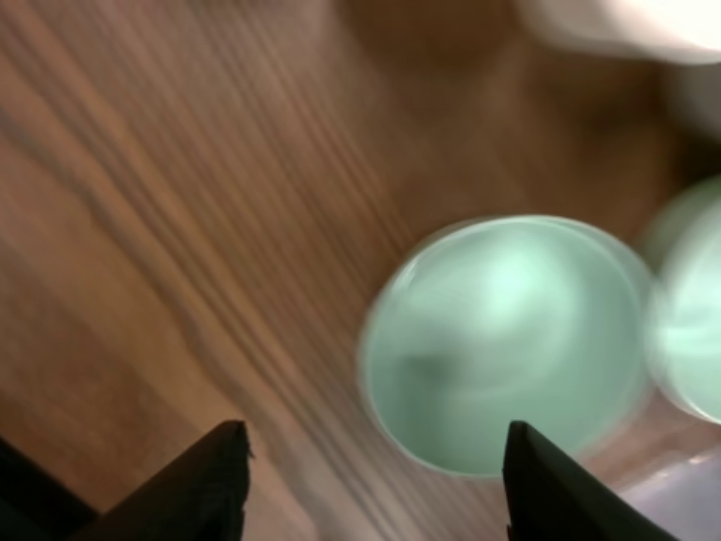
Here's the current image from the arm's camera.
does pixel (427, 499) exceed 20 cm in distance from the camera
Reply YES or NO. YES
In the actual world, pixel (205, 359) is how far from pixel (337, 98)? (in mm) 142 mm
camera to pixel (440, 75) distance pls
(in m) 0.206 m
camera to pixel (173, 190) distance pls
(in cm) 22.0 cm
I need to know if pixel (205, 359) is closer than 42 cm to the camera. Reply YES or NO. YES
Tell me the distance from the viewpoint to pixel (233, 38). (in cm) 20.1 cm
